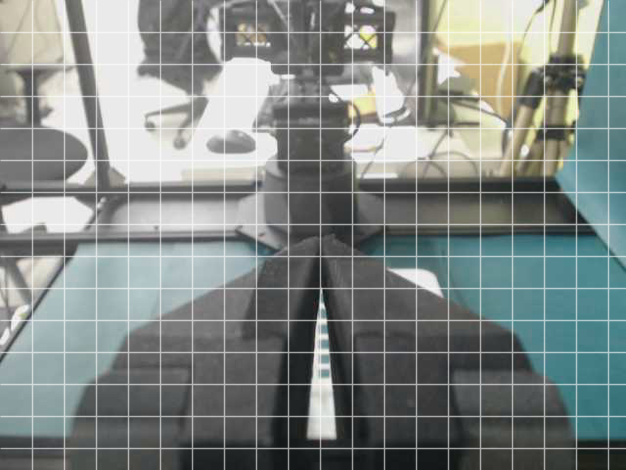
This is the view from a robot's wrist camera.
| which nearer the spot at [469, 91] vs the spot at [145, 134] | The spot at [469, 91] |
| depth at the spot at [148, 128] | 11 ft |
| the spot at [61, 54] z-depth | 13 ft |
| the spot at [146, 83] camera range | 12 ft |
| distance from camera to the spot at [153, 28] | 10 ft |
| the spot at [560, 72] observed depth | 3 ft |
